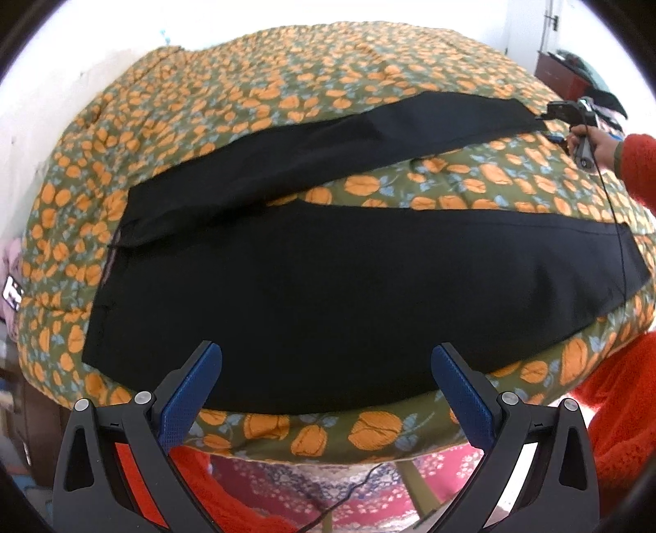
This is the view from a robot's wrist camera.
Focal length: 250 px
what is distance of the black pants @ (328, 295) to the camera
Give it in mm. approx. 233 millimetres
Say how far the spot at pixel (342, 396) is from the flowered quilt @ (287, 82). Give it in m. approx. 0.67 metres
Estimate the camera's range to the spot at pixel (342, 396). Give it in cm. approx. 20 centimetres
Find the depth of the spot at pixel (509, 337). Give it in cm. approx. 18 centimetres
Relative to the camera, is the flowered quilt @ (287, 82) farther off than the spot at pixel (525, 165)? yep
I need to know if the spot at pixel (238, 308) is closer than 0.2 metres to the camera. nope
